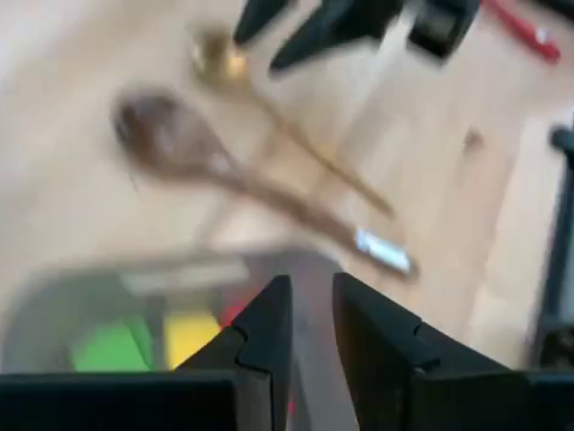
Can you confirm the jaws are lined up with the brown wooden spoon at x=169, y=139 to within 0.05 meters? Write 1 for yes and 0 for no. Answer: 0
